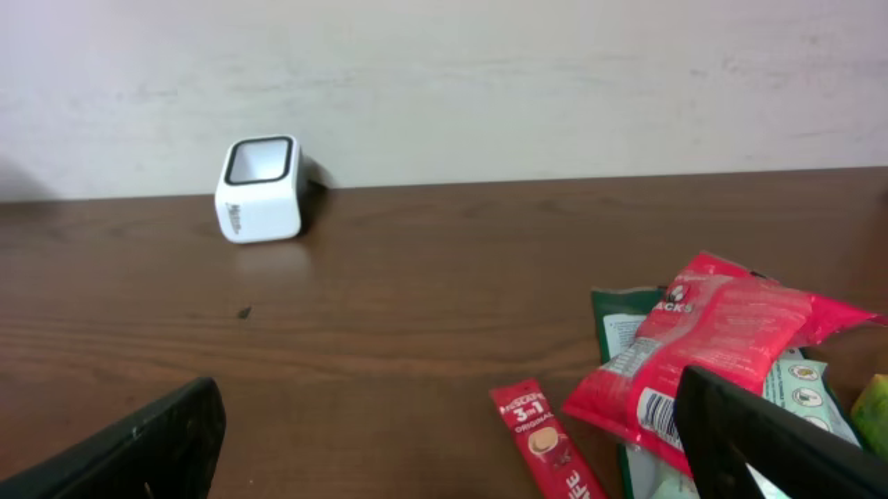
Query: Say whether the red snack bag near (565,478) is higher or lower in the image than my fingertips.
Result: lower
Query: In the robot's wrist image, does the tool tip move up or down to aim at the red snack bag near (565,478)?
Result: down
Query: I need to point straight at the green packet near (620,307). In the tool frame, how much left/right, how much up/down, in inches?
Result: right 5.8 inches and down 5.0 inches
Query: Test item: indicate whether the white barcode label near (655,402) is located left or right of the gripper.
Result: right
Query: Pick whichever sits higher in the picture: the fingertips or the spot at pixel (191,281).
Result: the spot at pixel (191,281)
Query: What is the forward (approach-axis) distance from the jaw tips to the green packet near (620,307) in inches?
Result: 9.7 inches
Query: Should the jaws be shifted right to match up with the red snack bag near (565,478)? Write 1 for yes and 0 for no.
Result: 1
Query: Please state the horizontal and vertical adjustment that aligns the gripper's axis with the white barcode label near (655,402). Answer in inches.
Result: right 4.4 inches and down 3.9 inches
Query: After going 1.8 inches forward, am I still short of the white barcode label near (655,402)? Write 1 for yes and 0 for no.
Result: 1
